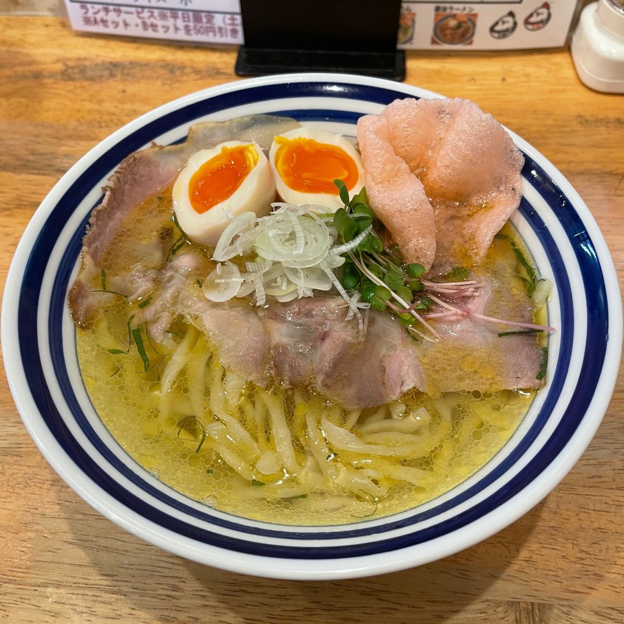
Prompt: How much jaw opening does the pink shrimp cracker located at <445, 176> require?
Response: 7.4 centimeters

Prompt: I'm curious how wide the soft-boiled egg half located at <222, 188> is.
Response: 3.9 centimeters

Prompt: How far into the scene is the pink shrimp cracker located at <445, 176>, counting from the camera?
Response: 33.0 centimeters

